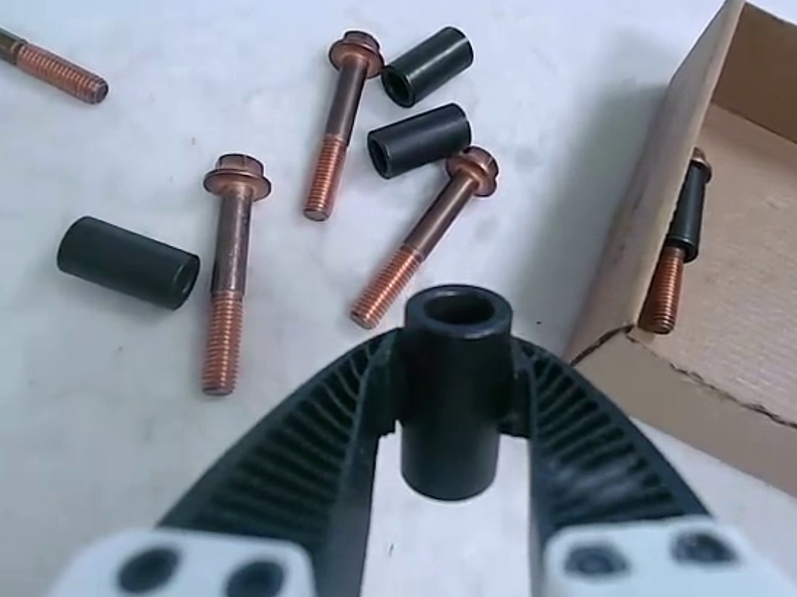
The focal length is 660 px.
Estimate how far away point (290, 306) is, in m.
0.212
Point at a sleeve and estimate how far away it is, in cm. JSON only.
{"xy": [455, 434], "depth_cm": 12.3}
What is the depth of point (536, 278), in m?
0.236
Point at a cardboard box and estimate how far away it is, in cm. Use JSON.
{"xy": [656, 194], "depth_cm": 20.9}
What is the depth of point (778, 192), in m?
0.277
